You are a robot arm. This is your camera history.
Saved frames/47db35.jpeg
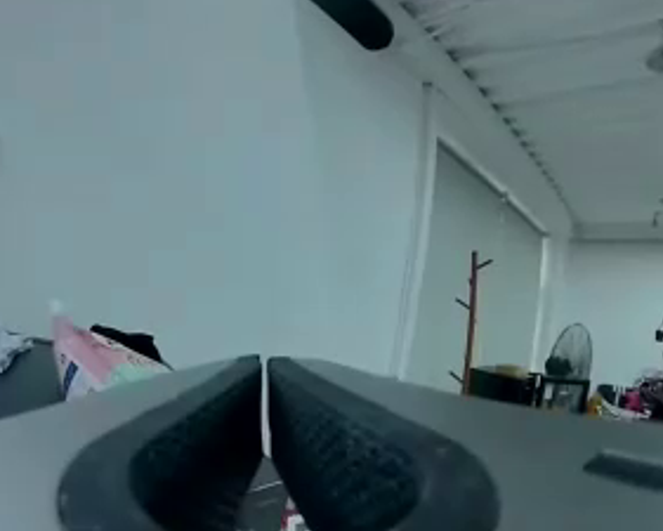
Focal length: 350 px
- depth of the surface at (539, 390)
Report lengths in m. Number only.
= 2.98
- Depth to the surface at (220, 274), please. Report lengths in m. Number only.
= 1.28
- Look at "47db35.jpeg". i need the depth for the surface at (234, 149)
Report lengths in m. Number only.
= 1.25
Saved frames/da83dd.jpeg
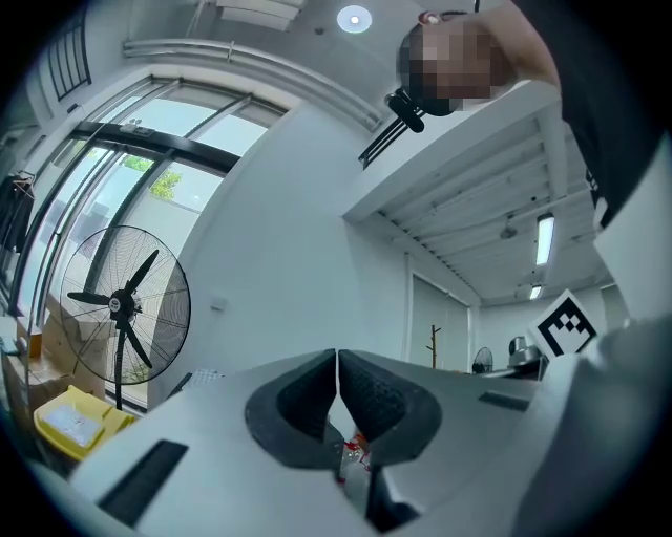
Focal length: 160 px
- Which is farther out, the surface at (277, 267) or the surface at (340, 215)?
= surface at (340, 215)
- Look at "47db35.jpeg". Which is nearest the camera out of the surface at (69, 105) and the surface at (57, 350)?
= surface at (57, 350)
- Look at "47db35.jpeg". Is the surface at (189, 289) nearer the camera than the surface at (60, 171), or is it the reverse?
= surface at (60, 171)
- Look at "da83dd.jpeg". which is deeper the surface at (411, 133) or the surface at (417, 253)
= surface at (417, 253)
